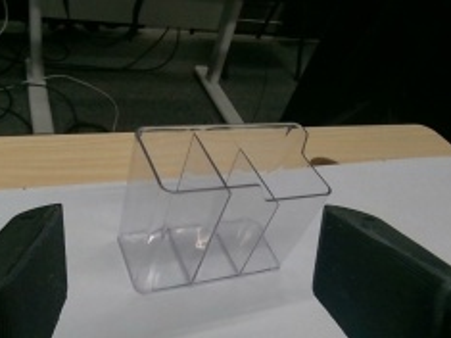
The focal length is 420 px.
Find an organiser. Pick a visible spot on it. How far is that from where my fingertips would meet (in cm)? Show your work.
Where the fingertips would meet: at (202, 238), depth ≈ 11.2 cm
Organiser: at (229, 191), depth ≈ 25.0 cm
Ahead = object depth − fingertip depth = 25.0 − 11.2 = 13.8 cm
Right of the fingertips ≈ 2.8 cm
Down from the fingertips ≈ -2.6 cm
Total distance = √(ahead² + right² + down²) = √(13.8² + 2.8² + (-2.6)²) = 14.3 cm
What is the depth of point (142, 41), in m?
2.108
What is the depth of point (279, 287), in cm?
33.3
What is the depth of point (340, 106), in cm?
137.3
